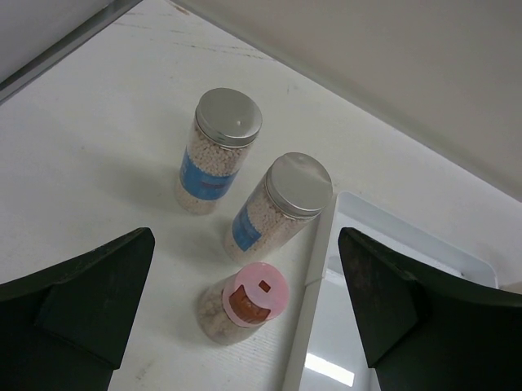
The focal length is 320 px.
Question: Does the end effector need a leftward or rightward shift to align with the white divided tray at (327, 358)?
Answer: Right

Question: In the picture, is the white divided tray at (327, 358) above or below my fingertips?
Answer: Below

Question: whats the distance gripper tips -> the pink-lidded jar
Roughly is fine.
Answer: 12 cm

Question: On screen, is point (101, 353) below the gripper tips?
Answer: Yes

